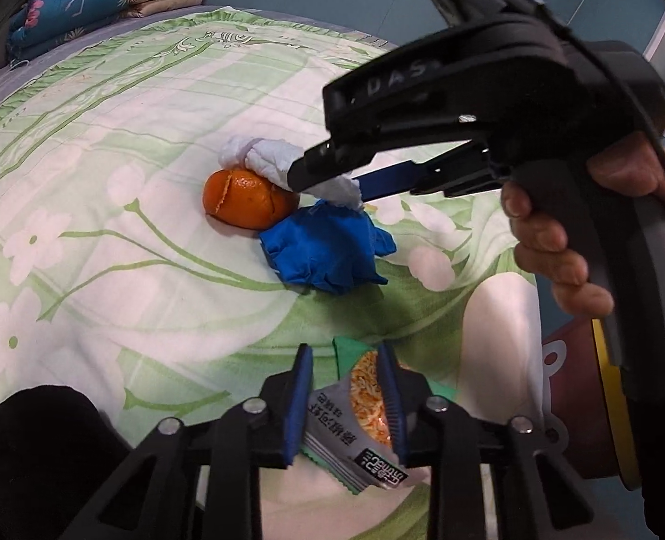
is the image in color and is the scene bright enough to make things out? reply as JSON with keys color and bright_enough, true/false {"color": true, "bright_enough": true}
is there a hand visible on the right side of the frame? Yes, fingers are wrapped around a black grip on the right.
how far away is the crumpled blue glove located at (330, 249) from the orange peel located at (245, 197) 62 millimeters
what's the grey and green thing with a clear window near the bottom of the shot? It's a small snack packet with Chinese text printed on it.
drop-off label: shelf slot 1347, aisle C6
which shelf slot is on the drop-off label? The label says shelf slot 1347.
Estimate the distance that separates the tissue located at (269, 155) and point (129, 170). 137 millimeters
